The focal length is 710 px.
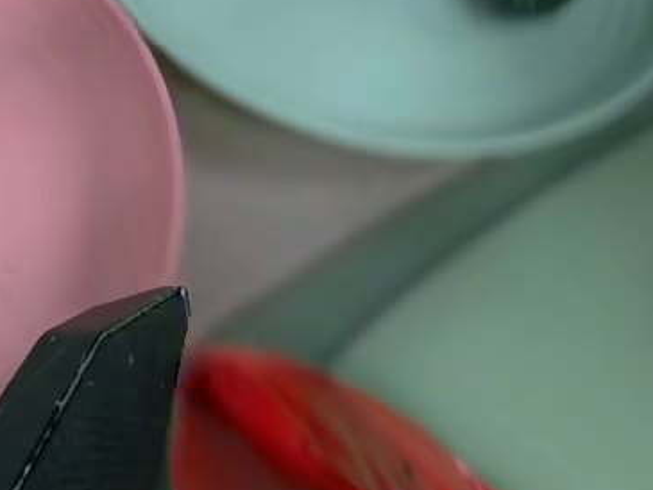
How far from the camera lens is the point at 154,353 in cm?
9.1

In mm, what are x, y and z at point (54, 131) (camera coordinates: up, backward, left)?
(30, -190, 72)

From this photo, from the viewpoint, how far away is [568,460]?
18.0 centimetres

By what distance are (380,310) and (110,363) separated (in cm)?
12.0

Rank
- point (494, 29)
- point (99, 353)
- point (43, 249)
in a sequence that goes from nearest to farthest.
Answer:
1. point (99, 353)
2. point (43, 249)
3. point (494, 29)

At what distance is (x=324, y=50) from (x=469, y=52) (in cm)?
4.7

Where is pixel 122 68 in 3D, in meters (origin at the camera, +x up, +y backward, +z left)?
(0.047, -0.191, 0.054)

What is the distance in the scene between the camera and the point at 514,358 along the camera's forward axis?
0.621 ft

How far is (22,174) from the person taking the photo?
0.19m

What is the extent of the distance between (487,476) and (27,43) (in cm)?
16.9

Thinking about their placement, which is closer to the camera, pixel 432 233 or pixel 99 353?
pixel 99 353

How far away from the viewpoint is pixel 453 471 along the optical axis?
0.16 metres

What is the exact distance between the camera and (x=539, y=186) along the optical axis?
20.7 centimetres

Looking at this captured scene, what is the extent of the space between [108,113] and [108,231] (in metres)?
0.03

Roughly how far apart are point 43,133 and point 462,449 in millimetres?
137

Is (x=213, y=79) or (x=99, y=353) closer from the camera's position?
(x=99, y=353)

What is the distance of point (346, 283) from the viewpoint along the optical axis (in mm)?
191

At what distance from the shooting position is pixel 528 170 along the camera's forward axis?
209 millimetres

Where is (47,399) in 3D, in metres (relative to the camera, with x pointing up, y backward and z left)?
(-0.015, -0.068, 0.026)

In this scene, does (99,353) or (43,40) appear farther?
(43,40)

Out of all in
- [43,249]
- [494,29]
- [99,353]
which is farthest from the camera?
[494,29]

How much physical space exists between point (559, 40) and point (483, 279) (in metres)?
0.09

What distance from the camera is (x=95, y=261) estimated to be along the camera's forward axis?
0.18m
